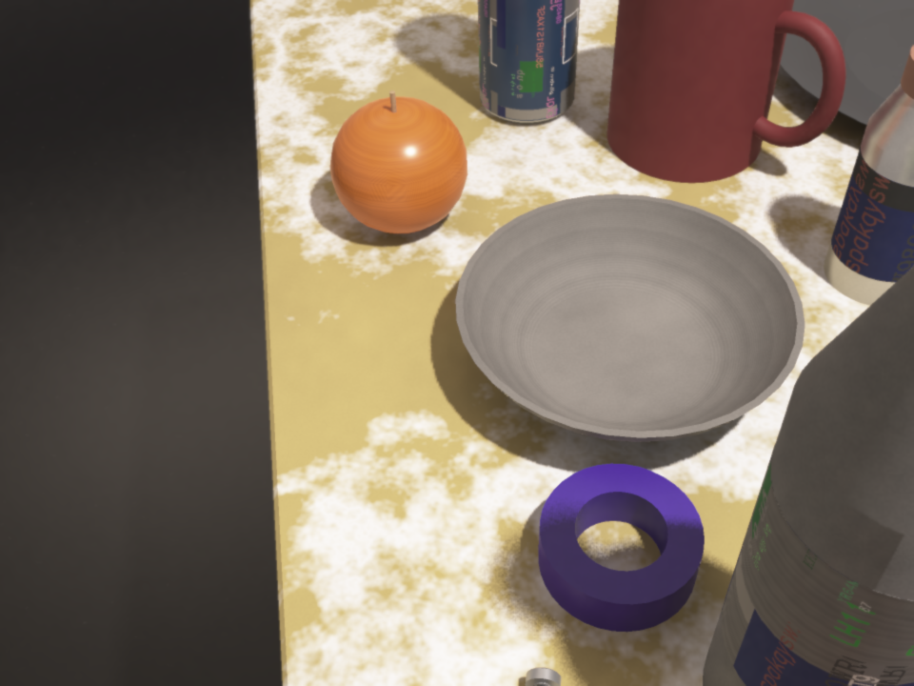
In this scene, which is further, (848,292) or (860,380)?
(848,292)

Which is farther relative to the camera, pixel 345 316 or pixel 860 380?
pixel 345 316

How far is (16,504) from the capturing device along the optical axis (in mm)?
1295

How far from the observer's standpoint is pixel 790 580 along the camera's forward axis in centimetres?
23.8

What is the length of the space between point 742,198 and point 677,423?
160 mm

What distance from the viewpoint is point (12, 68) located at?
2047 millimetres

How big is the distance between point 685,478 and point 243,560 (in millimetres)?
942

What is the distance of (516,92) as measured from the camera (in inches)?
20.67

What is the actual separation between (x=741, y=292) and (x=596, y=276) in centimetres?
6.4

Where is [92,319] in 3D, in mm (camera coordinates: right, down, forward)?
(-562, -36, 1527)

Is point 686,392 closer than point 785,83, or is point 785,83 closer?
point 686,392

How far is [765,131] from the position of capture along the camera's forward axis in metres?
0.487

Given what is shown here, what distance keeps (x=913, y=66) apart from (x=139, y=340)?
1.300 metres

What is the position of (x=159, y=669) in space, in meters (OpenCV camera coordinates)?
(-0.340, 0.373, 1.131)

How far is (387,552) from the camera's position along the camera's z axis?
361mm

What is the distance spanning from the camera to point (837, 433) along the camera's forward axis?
0.207 m

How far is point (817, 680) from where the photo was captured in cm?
25.3
